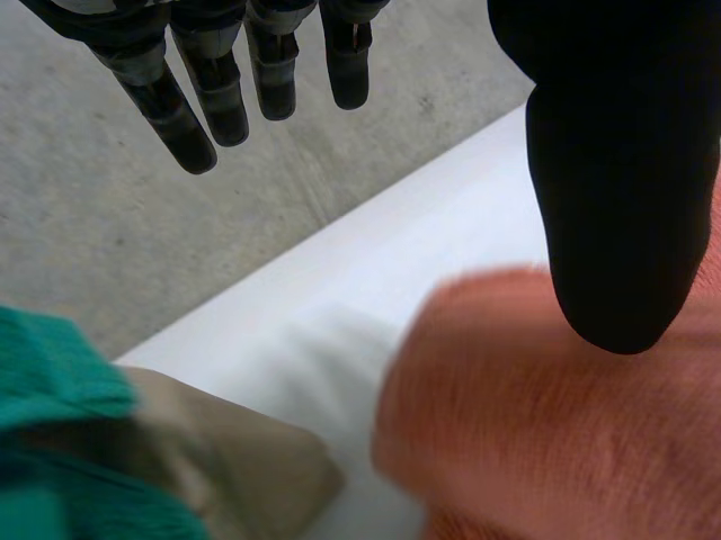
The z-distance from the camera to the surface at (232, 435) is 6.2 in.
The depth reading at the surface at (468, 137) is 25.2 in.
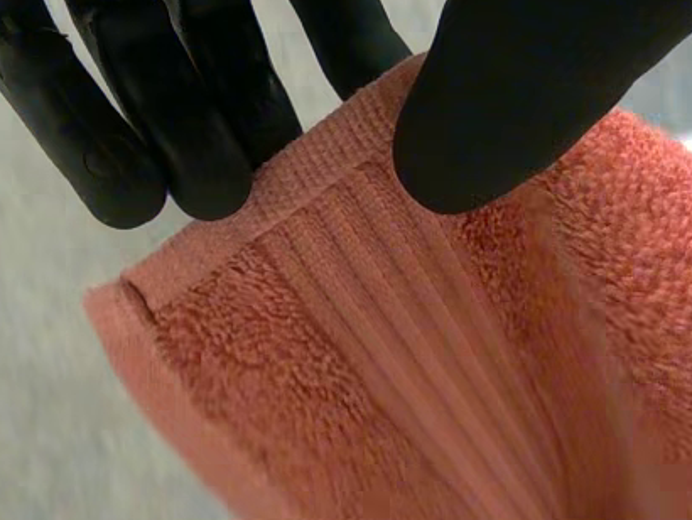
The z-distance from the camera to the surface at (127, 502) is 24.0 in.
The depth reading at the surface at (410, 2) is 33.8 in.
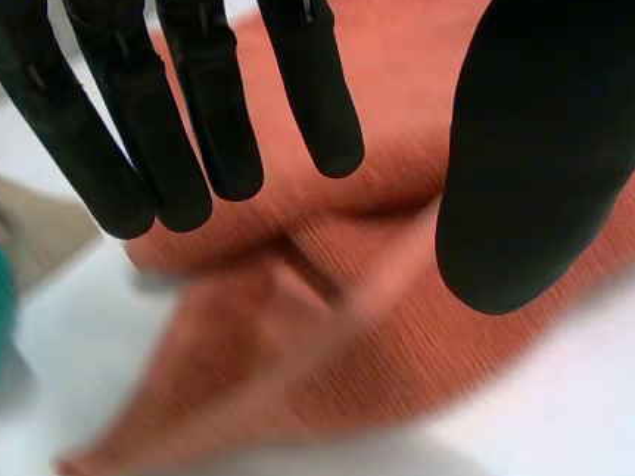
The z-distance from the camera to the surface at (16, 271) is 10.8 in.
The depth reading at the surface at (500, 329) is 8.2 in.
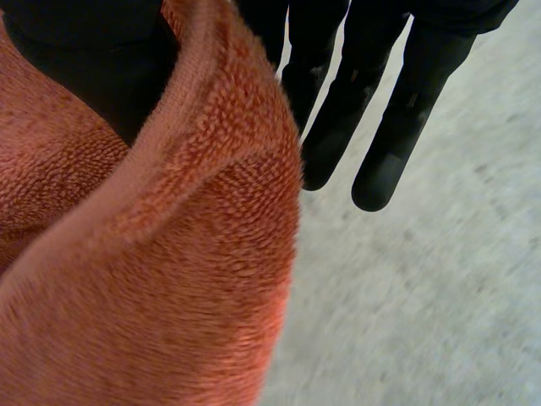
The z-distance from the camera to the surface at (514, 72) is 25.3 in.
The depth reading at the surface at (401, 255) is 21.1 in.
